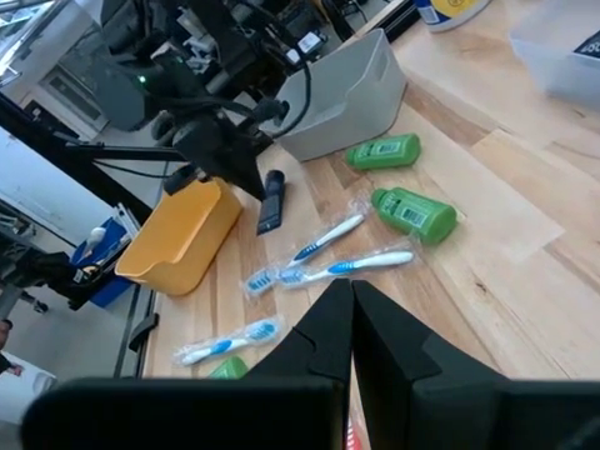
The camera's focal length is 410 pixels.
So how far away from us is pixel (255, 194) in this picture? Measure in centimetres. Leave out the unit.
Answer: 53.8
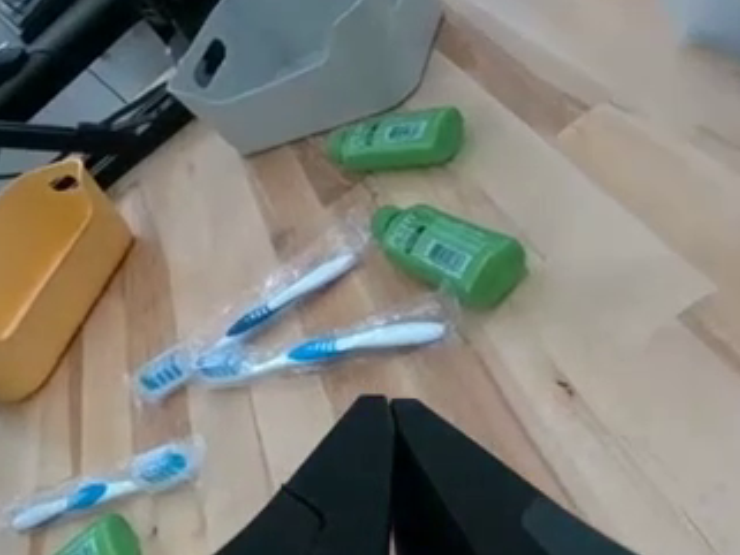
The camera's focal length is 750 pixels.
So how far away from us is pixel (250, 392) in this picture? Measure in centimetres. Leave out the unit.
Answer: 42.6
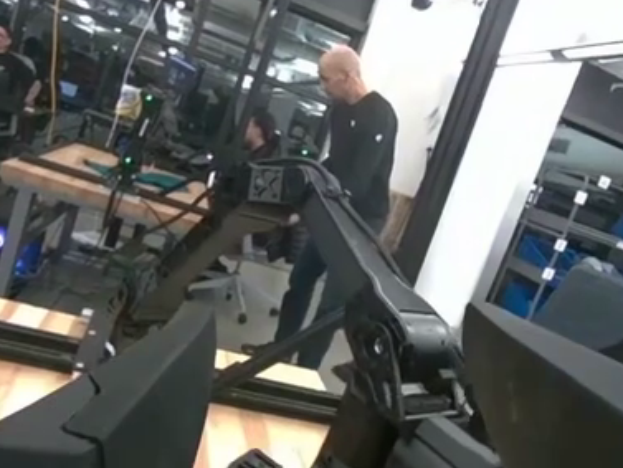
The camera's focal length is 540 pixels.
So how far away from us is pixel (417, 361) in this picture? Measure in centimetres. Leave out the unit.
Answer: 39.4
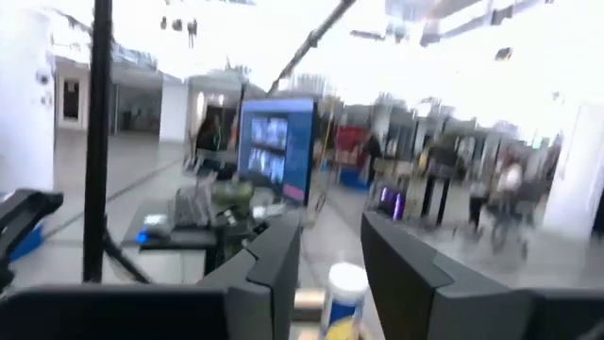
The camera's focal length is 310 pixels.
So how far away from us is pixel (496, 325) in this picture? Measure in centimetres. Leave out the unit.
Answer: 4.2
